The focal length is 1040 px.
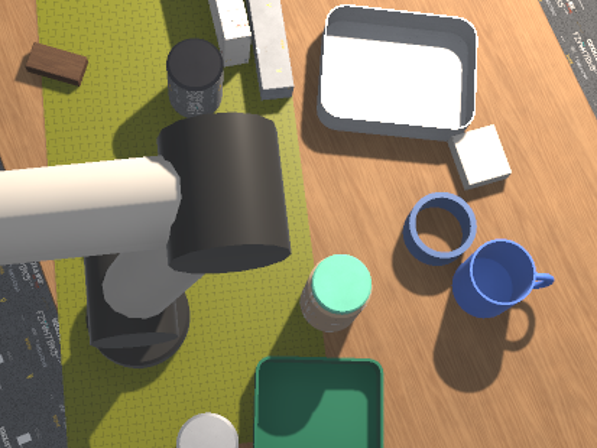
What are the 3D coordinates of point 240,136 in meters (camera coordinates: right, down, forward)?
(-0.046, -0.069, 0.831)

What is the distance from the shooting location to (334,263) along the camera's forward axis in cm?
127.6

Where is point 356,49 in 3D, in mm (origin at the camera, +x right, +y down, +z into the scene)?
(83, -250, 1498)

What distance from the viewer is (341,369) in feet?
4.515

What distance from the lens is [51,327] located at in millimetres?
2007

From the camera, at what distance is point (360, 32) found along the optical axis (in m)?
1.505

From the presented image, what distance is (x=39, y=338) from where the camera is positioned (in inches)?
78.73

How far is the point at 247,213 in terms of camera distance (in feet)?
2.674

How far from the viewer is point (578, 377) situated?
55.34 inches

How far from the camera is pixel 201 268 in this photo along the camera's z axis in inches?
34.26

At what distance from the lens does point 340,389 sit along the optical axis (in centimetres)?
136.9

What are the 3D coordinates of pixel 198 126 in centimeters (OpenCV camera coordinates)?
(-7.9, -7.7, 83.1)
